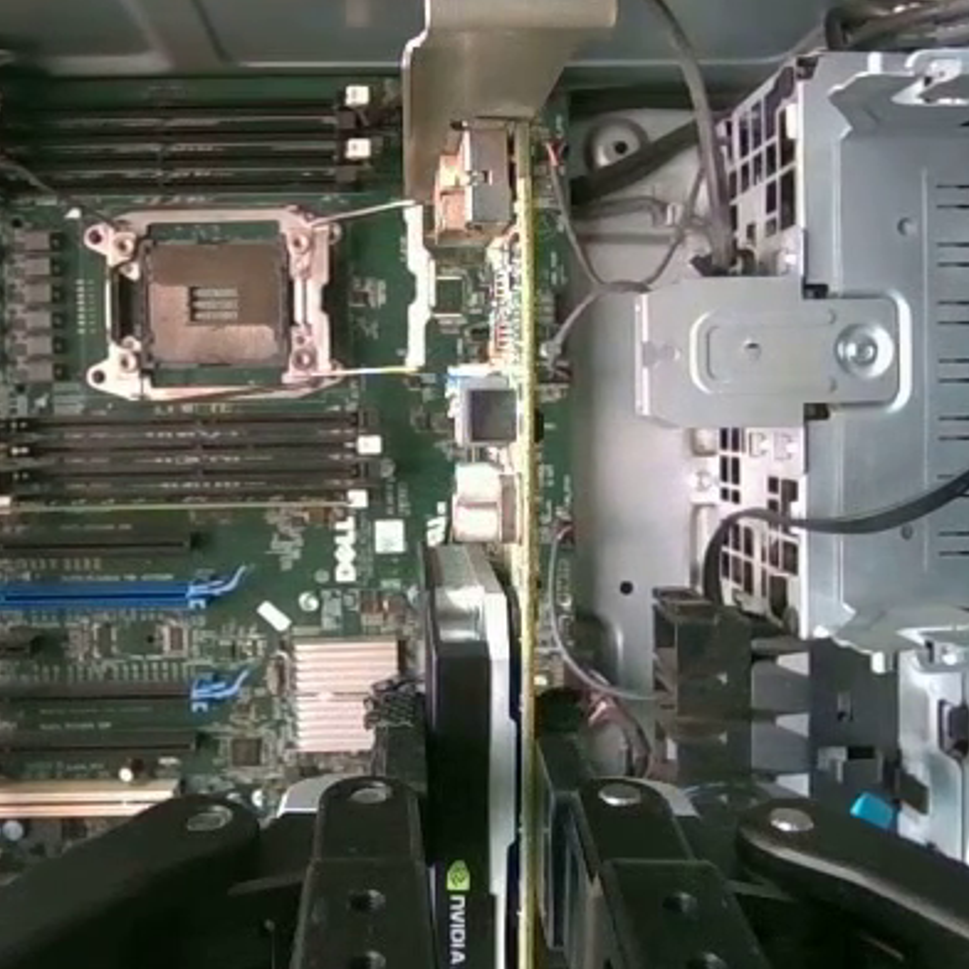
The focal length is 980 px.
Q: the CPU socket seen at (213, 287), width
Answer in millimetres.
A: 87 millimetres
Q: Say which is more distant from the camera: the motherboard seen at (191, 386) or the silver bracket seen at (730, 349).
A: the motherboard
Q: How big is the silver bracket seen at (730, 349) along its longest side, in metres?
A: 0.087 metres
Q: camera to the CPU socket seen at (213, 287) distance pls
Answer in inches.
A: 15.4 inches
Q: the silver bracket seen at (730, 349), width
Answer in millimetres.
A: 48 millimetres
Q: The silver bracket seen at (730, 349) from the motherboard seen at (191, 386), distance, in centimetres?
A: 20.7 centimetres
